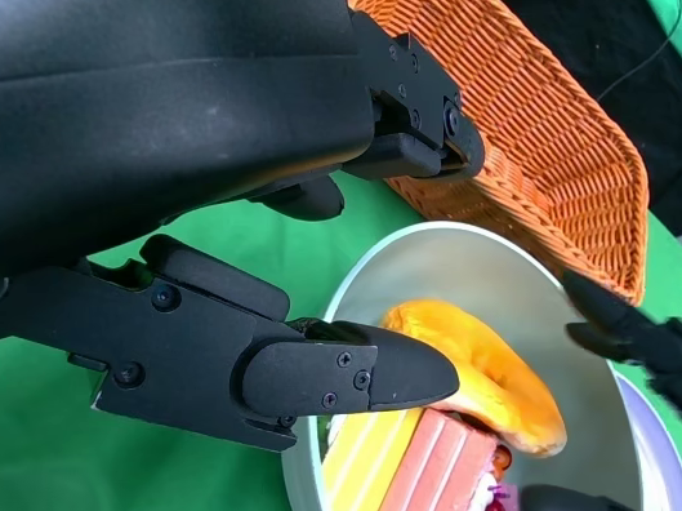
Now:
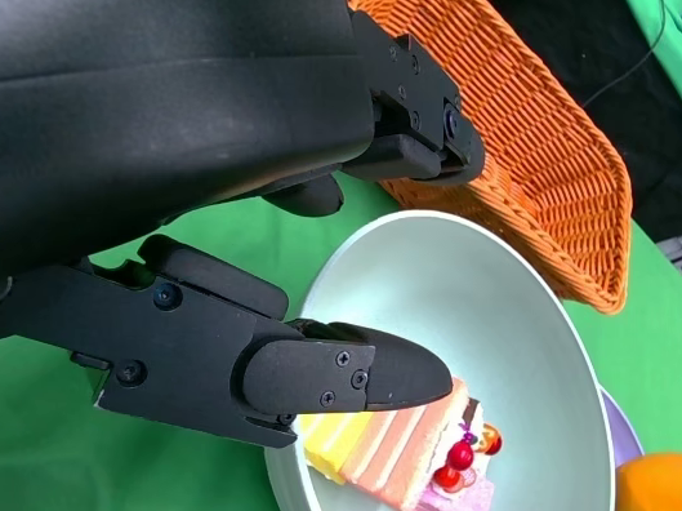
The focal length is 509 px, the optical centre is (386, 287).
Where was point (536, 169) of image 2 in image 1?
[549, 164]
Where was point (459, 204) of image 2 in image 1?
[467, 201]
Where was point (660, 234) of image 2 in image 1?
[681, 227]
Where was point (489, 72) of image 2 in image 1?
[497, 66]
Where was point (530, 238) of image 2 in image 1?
[540, 233]
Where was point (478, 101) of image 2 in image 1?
[487, 95]
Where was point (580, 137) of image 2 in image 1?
[594, 129]
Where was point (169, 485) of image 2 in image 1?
[174, 494]
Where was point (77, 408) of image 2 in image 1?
[80, 416]
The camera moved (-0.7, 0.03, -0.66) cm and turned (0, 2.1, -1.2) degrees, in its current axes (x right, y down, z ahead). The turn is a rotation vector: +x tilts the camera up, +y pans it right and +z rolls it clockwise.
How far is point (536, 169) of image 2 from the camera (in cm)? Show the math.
Same point in image 1: (549, 164)
Lens distortion: small
With the camera's turn undone = (549, 164) rotated by (0, -2.1, 1.2) degrees = (531, 169)
Disparity in x = 531 − 536 = -5 px, too small to triangulate
Estimated depth ≈ 47.1 cm
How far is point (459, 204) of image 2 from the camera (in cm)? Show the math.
Same point in image 1: (467, 201)
Lens distortion: small
With the camera's turn undone = (467, 201) rotated by (0, -2.1, 1.2) degrees = (450, 203)
Disparity in x = 450 − 459 = -9 px, too small to triangulate
Estimated depth ≈ 34.6 cm
